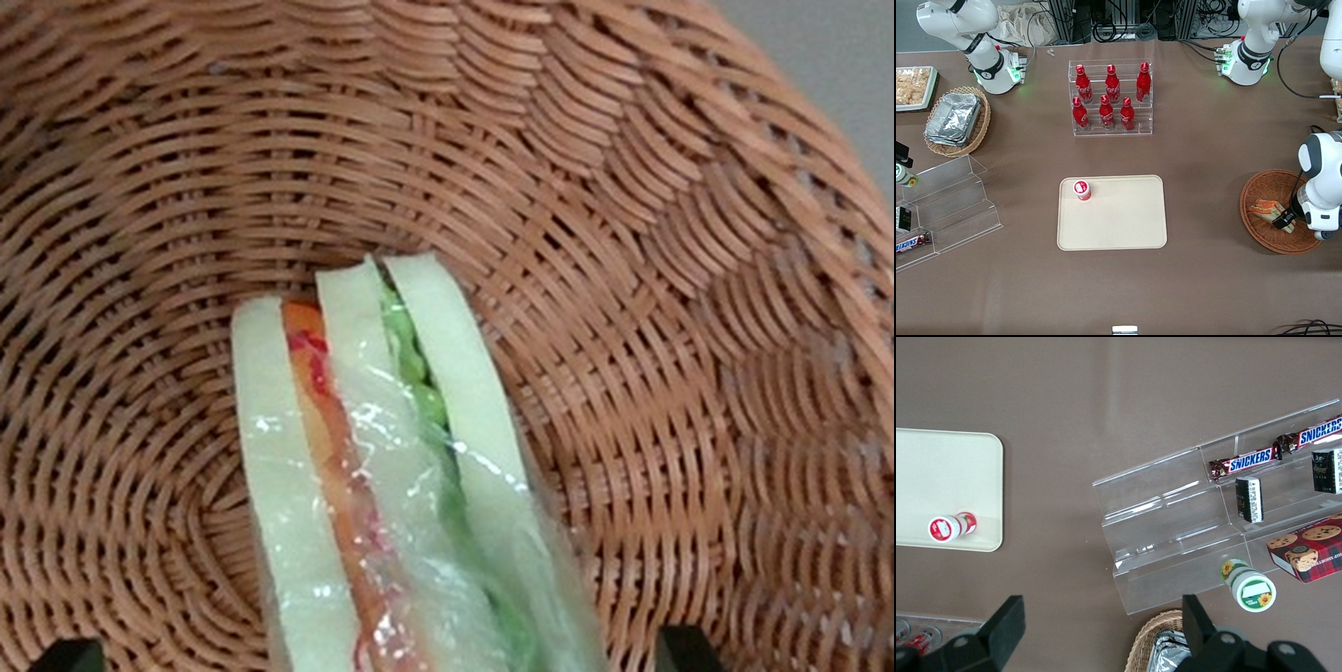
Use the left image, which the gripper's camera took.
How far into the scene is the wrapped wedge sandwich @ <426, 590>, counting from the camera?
Approximately 15.9 centimeters
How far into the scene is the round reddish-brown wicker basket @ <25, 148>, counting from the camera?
Approximately 22.3 centimeters
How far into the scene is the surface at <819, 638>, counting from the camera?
Approximately 20.4 centimeters
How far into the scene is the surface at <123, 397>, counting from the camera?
Approximately 22.9 centimeters
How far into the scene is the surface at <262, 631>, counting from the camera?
Approximately 23.3 centimeters
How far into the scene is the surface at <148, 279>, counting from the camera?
Approximately 22.6 centimeters
